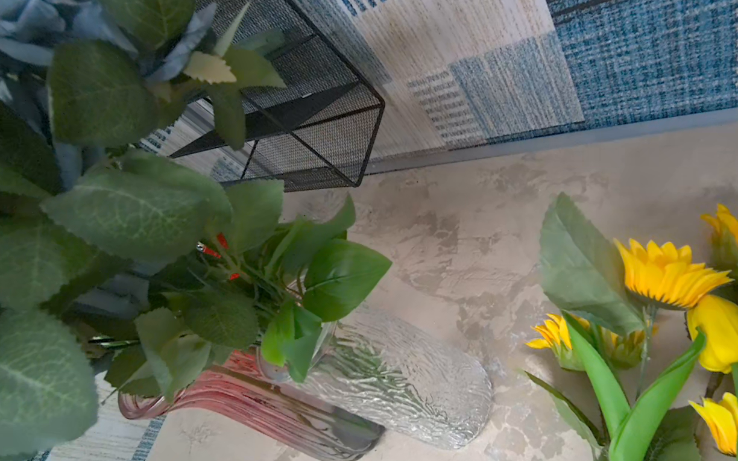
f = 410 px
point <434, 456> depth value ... 0.36 m
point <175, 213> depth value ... 0.17 m
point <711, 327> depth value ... 0.21 m
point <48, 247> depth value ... 0.15 m
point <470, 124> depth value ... 0.53 m
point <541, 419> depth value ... 0.31 m
